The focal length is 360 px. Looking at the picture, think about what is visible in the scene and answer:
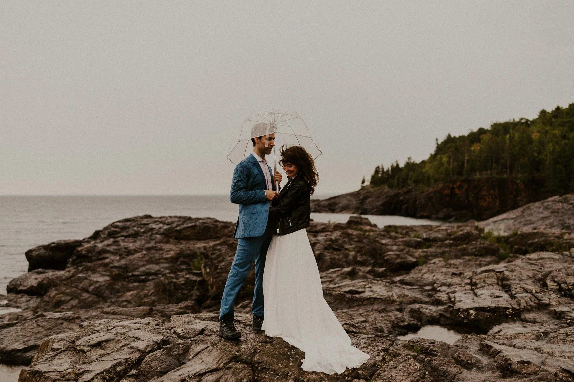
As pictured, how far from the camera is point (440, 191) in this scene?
74438 millimetres

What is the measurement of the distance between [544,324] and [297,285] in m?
5.35

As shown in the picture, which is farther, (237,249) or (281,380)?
(237,249)

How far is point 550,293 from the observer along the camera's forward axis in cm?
835

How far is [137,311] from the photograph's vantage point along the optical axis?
9086 mm

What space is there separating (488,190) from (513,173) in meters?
10.3

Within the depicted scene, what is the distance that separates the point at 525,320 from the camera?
24.0 ft

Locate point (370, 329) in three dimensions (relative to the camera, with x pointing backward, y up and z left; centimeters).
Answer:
(-704, -268, -161)

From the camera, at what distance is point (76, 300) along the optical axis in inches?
415

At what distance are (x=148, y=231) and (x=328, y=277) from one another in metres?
9.83

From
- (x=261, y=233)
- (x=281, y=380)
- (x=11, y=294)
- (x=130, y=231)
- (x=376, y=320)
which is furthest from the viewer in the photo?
(x=130, y=231)

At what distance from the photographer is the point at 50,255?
54.3ft

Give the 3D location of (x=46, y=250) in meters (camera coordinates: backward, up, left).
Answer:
(-16.70, -2.74, 11.03)

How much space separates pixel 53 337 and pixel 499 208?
75.6m

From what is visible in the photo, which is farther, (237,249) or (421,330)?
(421,330)

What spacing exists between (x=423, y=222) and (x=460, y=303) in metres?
55.8

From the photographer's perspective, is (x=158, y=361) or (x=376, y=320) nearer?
(x=158, y=361)

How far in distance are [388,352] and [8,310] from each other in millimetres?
11945

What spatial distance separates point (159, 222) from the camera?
58.6 ft

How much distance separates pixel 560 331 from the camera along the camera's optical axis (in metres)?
6.25

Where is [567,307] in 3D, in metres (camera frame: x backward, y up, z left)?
(-7.63, -2.45, -5.90)

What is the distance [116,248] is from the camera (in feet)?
48.1

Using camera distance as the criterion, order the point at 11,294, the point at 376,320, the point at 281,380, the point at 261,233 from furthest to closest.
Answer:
the point at 11,294 > the point at 376,320 > the point at 261,233 > the point at 281,380
